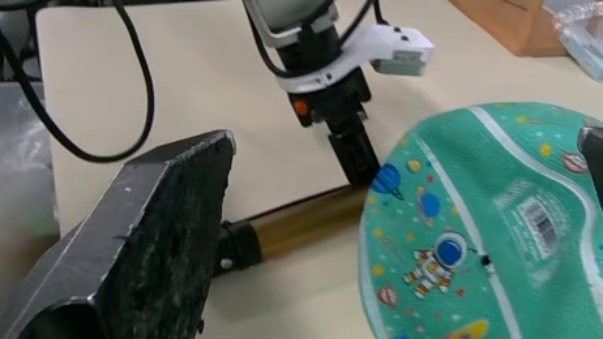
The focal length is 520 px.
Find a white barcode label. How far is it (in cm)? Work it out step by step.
Pixel: (538, 222)
Opposite edges: (526, 200), (553, 250)
Span in the image = √((553 - 526)² + (250 - 200)²) = 57 px
True span ≈ 2.7 cm
Distance = focal length · true span / span in the image = 520 · 2.7 / 57 = 24.6 cm
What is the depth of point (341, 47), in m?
0.377
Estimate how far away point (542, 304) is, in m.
0.233
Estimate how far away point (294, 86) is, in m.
0.377
